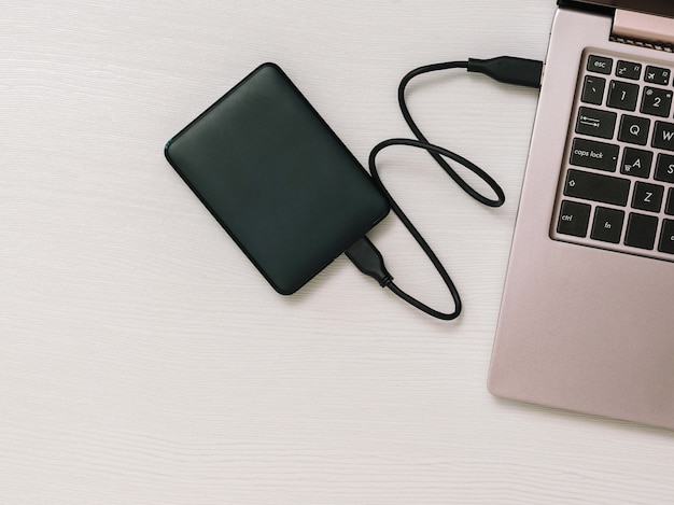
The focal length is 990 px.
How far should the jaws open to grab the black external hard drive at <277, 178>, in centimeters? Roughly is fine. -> 8 cm
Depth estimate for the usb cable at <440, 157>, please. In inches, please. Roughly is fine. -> 23 in
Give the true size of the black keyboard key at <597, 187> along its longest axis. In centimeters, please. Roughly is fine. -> 3 cm
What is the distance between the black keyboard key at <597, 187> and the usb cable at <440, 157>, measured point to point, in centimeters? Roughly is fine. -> 9 cm
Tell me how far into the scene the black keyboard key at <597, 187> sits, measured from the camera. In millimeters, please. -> 539 mm
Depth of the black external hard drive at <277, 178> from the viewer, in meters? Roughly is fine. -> 0.57 m
